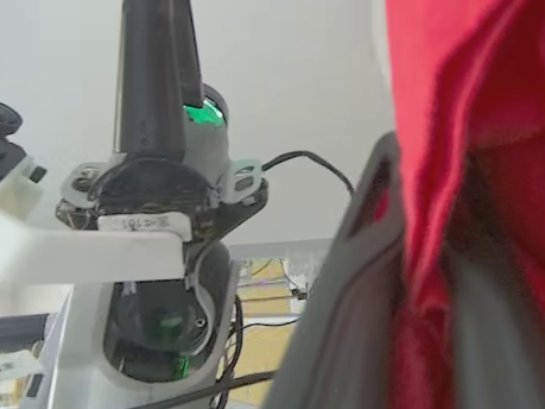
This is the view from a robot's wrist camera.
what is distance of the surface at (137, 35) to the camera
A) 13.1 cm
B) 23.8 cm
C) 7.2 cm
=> B) 23.8 cm
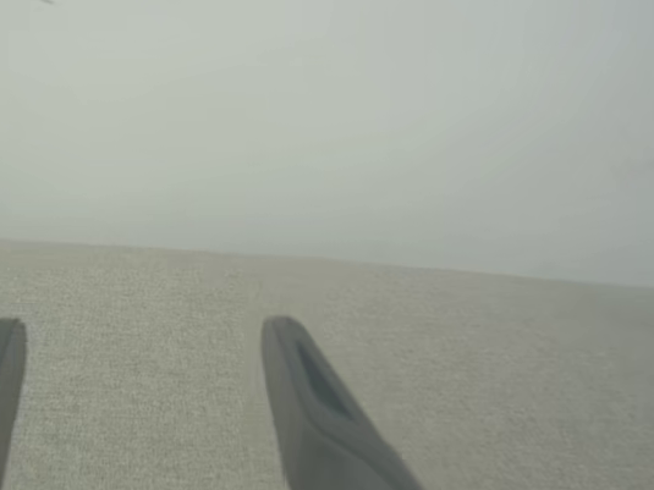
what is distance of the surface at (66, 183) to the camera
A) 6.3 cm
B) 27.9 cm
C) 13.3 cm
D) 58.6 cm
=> D) 58.6 cm
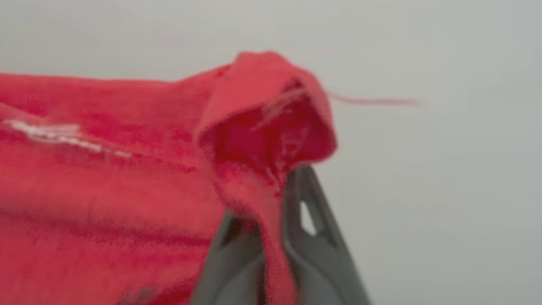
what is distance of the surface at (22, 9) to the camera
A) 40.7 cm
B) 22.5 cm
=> A) 40.7 cm
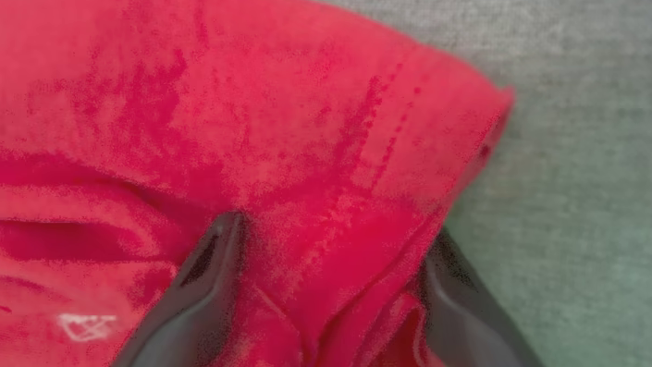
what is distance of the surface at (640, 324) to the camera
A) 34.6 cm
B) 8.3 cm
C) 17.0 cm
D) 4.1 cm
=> B) 8.3 cm
